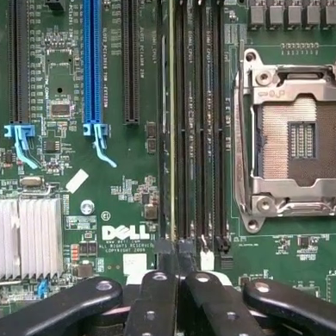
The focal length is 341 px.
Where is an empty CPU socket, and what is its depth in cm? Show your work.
Position in the image: (301, 140)
Edge pixels: (301, 65), (303, 215)
Size in the image = sqrt((303 - 301)**2 + (215 - 65)**2) = 150 px
Physical size ~ 8.3 cm
Distance from the camera = focal length * physical size / size in the image = 341 * 8.3 / 150 = 18.9 cm
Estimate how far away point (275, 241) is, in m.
0.191
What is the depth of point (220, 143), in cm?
18.7
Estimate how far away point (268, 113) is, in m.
0.187
